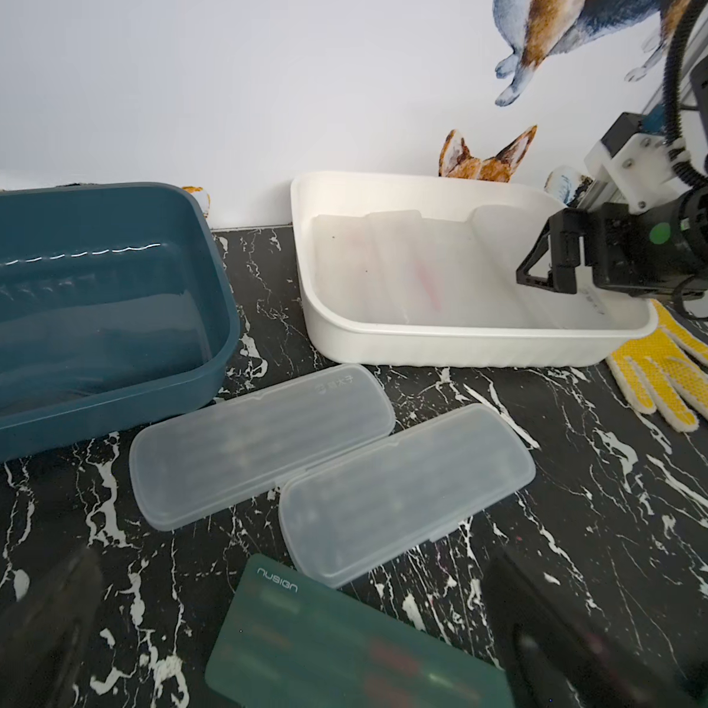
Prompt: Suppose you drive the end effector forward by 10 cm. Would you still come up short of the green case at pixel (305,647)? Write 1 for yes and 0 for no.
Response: 0

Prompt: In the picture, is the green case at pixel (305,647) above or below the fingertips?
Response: below

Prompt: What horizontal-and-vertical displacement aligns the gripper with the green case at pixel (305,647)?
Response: 0.6 cm right, then 16.5 cm down

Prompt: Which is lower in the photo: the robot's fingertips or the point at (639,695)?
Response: the point at (639,695)

